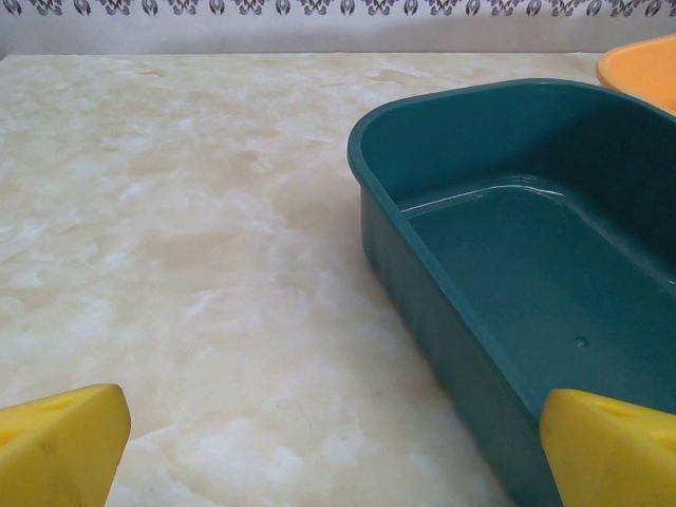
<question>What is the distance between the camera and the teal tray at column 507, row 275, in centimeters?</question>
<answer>I'd estimate 21.0 centimeters.</answer>
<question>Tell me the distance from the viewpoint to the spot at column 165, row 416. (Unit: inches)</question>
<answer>It's 6.4 inches away.</answer>
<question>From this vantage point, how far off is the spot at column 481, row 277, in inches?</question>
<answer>Somewhere near 8.2 inches.</answer>
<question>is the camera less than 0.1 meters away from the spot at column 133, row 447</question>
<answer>nope</answer>
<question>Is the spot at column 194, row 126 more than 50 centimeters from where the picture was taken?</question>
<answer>nope</answer>
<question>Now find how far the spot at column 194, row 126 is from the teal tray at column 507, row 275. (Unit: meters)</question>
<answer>Around 0.242 meters, point to point.</answer>
